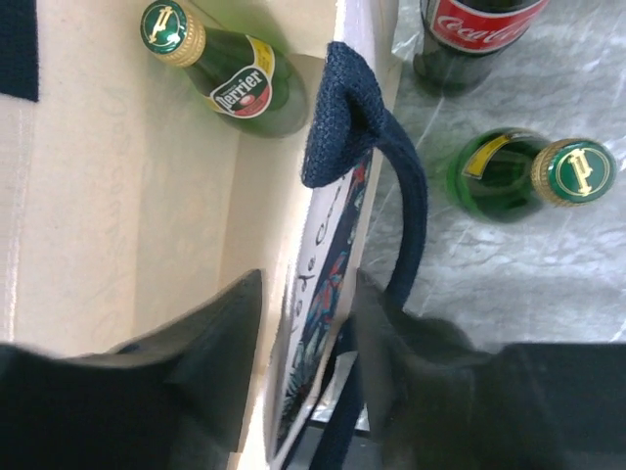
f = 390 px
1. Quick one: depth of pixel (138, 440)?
Pixel (138, 440) sits about 5.5 cm away.
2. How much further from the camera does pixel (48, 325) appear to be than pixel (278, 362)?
Just about 6.3 cm.
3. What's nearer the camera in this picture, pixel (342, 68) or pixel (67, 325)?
I'd say pixel (342, 68).
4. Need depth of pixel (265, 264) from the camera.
Close to 38.1 cm.
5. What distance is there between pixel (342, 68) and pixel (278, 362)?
About 8.7 cm apart.
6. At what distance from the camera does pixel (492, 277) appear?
34.3 cm from the camera.
